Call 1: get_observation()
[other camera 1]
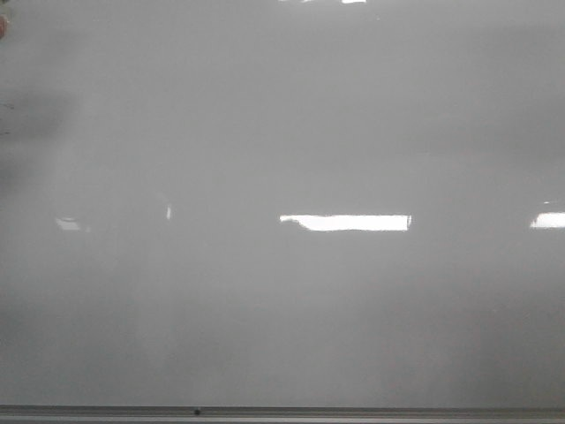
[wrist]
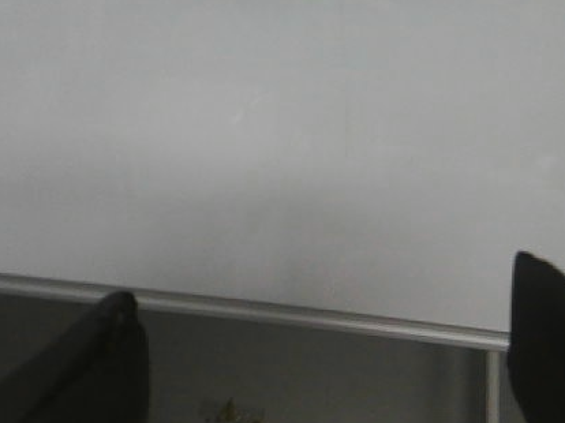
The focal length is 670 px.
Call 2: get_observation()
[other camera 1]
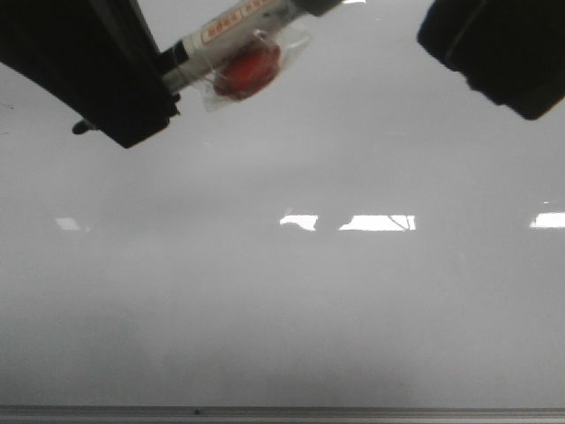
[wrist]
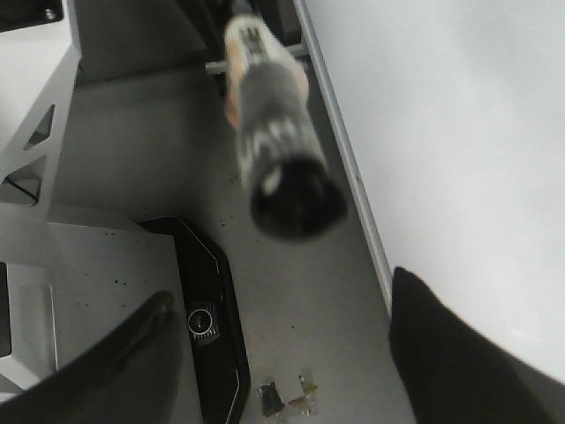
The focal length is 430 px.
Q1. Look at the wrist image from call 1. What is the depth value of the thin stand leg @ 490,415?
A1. 1.006 meters

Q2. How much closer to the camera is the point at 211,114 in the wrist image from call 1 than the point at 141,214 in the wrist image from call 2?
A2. 0.802 meters

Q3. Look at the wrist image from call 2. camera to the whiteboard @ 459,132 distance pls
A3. 0.361 meters

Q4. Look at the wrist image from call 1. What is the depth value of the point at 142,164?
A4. 0.374 meters

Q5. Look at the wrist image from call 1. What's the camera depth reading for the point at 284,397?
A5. 1.110 meters

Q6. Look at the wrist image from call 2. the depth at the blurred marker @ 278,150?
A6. 0.101 meters

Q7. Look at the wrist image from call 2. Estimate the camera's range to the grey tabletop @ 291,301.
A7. 1.085 meters

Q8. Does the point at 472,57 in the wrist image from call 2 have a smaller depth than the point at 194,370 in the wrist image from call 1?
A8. Yes

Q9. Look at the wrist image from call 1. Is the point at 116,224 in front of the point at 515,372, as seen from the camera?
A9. No

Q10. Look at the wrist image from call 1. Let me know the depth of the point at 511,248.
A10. 0.388 meters

